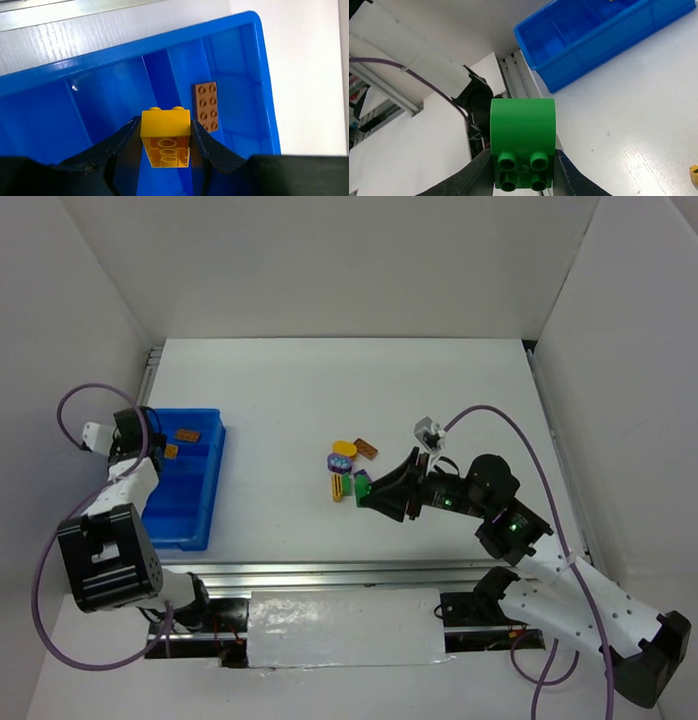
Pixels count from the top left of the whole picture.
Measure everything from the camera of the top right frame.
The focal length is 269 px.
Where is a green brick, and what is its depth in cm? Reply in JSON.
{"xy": [522, 133], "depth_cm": 12.8}
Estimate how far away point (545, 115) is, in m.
0.13
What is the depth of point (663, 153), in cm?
39.4
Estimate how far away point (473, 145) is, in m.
0.61
